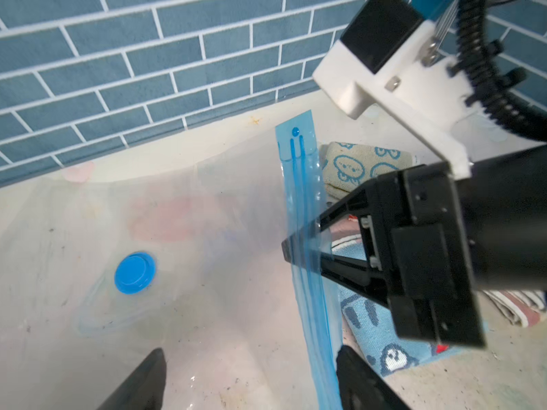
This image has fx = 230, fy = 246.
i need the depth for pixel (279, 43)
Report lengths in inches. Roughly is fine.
18
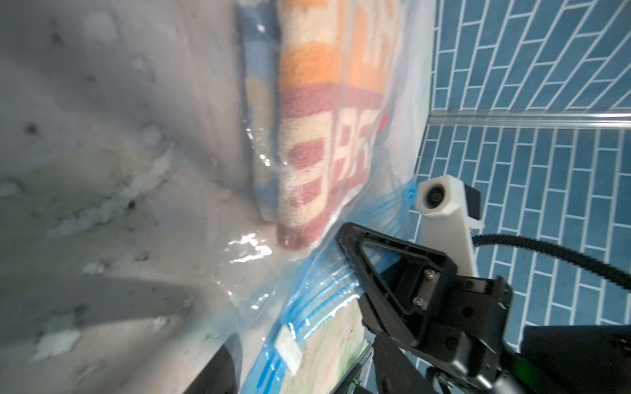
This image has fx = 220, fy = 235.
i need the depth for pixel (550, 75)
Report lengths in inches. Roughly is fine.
21
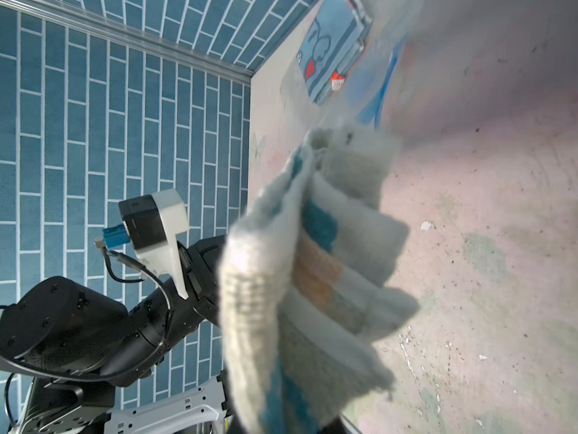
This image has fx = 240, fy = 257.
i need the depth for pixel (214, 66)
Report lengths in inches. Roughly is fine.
29
